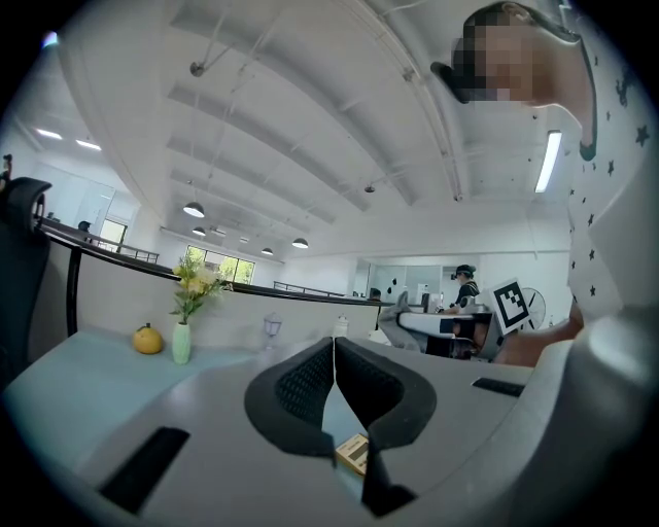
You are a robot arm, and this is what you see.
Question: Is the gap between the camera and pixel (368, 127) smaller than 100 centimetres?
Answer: nope

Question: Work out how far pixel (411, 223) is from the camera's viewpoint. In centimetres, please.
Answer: 376.0 centimetres, roughly.

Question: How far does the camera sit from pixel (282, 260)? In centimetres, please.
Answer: Close to 591.9 centimetres.

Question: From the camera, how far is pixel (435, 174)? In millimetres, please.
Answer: The depth is 2582 millimetres.

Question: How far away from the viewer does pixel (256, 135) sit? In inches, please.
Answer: Looks like 89.6 inches.

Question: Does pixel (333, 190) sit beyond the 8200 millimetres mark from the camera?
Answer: nope

